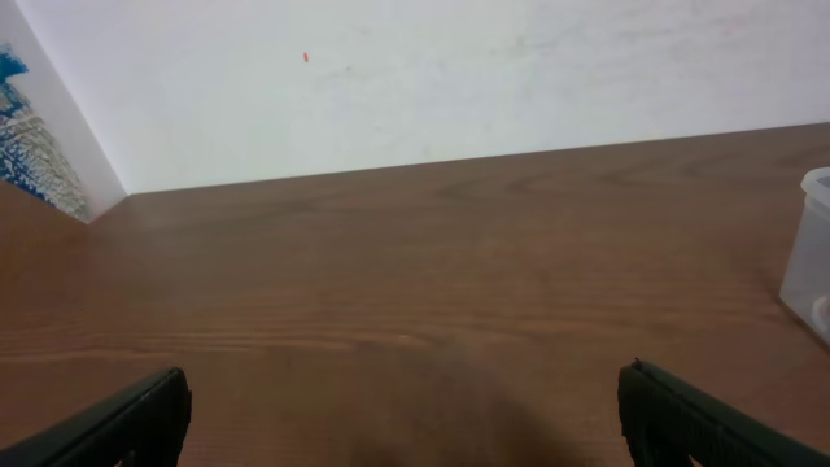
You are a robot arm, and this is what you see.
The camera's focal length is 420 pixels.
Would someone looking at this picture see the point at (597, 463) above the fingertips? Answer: no
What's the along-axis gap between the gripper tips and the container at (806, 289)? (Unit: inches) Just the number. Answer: 6.6
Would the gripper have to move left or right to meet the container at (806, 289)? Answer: right
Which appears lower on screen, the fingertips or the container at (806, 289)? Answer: the fingertips
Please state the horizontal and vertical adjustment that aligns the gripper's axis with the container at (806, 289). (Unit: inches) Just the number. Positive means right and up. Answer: (10.4, -3.4)
